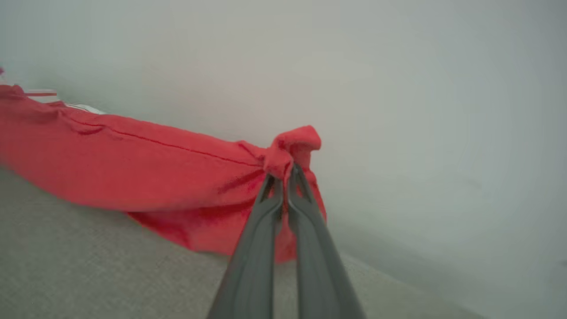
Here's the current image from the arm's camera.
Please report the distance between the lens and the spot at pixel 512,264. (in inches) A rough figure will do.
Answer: Approx. 12 in.
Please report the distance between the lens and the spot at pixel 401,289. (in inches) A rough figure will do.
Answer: Approx. 10 in.
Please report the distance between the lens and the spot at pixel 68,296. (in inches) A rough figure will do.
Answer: Approx. 6 in.
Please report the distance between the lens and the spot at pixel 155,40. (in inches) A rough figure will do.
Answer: Approx. 13 in.
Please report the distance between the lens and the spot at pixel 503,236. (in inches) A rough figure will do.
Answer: Approx. 11 in.
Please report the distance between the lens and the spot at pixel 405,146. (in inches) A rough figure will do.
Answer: Approx. 11 in.
